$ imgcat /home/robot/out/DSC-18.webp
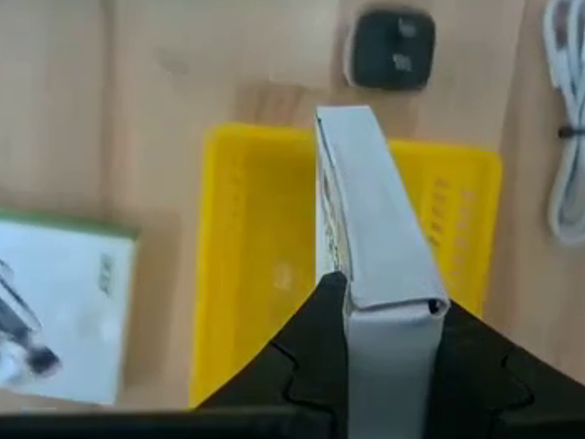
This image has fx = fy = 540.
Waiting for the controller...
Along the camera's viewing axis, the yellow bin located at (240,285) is 10.5 inches out.
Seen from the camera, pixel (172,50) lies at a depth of 9.6 inches.
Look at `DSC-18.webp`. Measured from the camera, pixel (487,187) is 9.3 inches away.
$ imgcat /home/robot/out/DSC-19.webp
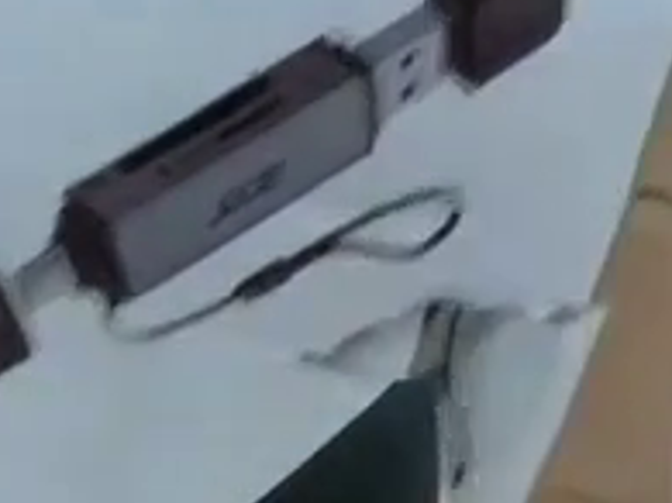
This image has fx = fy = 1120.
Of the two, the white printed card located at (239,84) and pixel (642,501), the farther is pixel (642,501).
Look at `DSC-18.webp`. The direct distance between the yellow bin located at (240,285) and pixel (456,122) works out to 5.2 inches.
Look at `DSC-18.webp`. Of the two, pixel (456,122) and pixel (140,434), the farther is pixel (456,122).
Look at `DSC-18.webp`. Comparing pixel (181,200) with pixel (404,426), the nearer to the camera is pixel (404,426).
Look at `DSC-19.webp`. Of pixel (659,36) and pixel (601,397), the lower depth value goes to pixel (659,36).
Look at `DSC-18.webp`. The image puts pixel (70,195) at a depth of 10.1 inches.
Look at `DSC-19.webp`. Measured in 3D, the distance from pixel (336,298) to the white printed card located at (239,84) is 1.1 inches.
